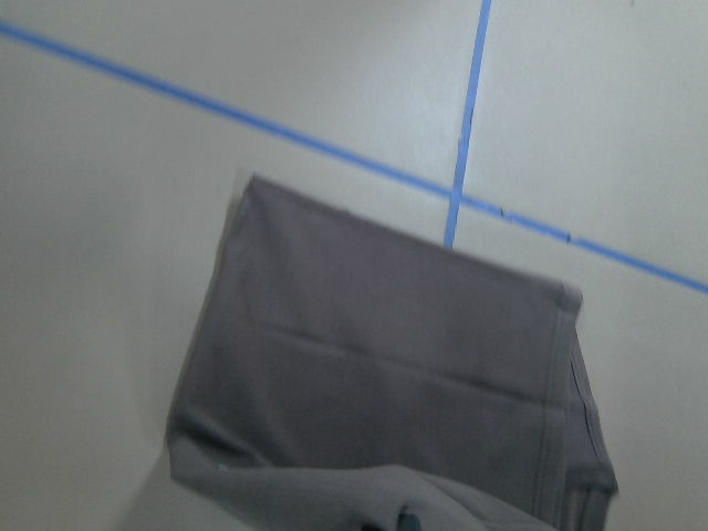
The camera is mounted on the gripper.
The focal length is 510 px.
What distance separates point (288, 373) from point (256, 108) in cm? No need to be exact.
Roughly 22 cm in a straight line.
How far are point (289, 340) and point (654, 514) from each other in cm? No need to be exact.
~37 cm
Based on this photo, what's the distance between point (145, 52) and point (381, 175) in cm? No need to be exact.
I get 21 cm.
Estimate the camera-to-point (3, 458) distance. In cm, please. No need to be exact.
32 cm.
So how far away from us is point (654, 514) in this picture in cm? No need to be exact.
Somewhere near 46 cm.
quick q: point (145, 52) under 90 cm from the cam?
yep
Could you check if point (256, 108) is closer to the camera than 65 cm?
yep
